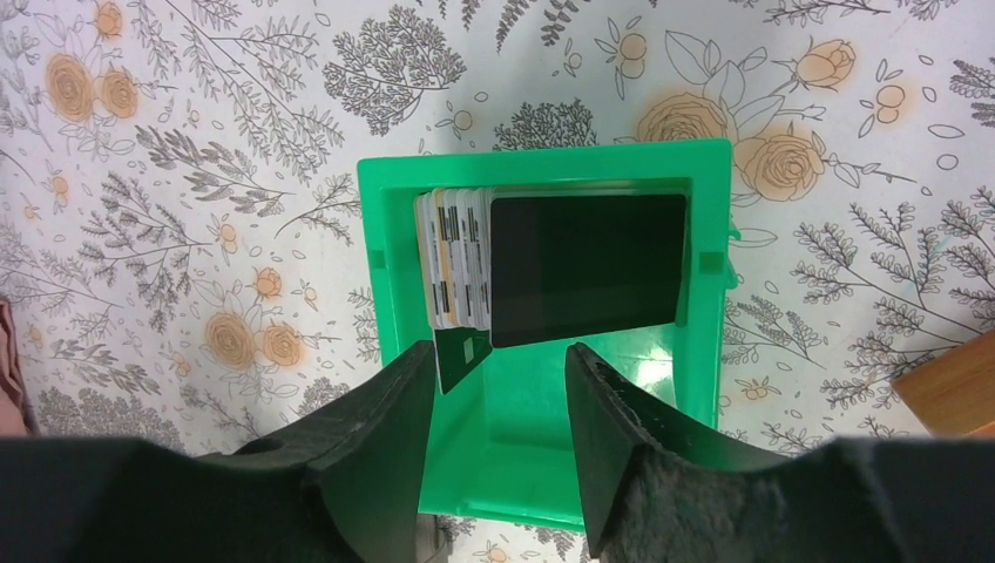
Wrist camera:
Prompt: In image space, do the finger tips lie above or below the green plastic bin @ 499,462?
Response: Above.

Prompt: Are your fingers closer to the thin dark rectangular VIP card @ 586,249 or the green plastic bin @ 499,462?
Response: The thin dark rectangular VIP card.

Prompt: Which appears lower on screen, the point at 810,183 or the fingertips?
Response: The fingertips.

